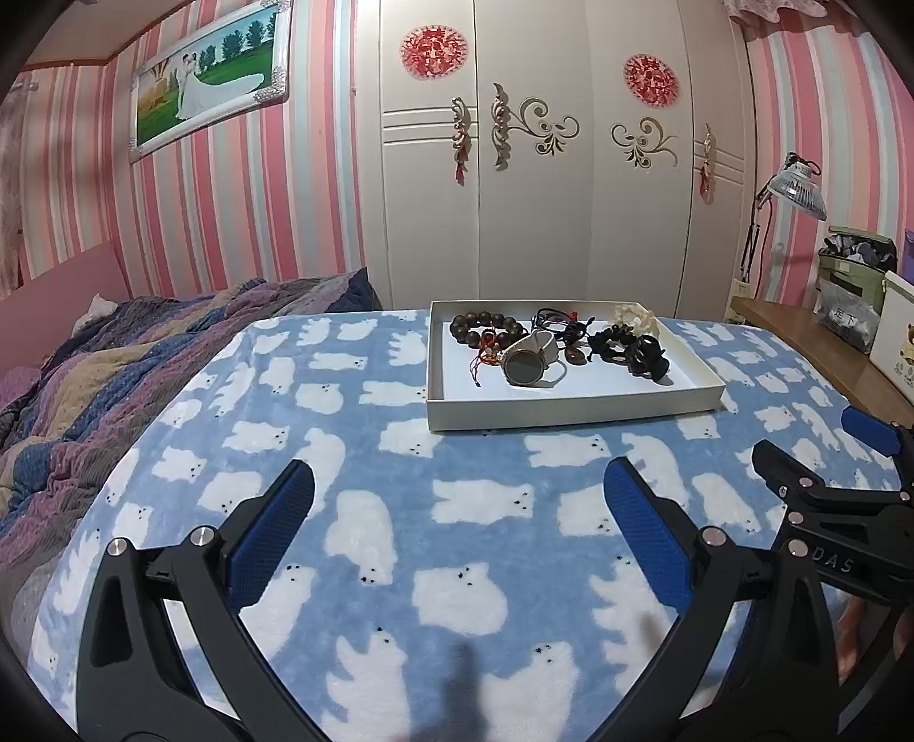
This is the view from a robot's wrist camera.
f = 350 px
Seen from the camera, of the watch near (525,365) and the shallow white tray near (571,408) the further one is the watch.
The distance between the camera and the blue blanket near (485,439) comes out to 31.0 centimeters.
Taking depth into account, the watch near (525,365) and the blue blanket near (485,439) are 9.7 centimeters apart.
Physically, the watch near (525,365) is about 6.7 centimeters in length.
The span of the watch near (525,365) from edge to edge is 4.5 centimeters.
